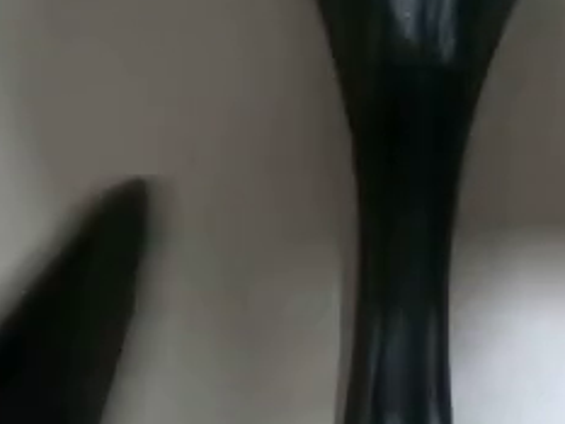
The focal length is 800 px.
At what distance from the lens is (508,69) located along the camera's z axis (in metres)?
0.139

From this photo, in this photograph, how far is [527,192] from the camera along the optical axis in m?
0.145

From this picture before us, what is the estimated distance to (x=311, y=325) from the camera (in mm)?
157

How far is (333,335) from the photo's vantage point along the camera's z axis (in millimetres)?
157

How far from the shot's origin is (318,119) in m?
0.145

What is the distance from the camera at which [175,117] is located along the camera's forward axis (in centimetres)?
14.7

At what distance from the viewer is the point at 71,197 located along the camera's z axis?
0.154 metres
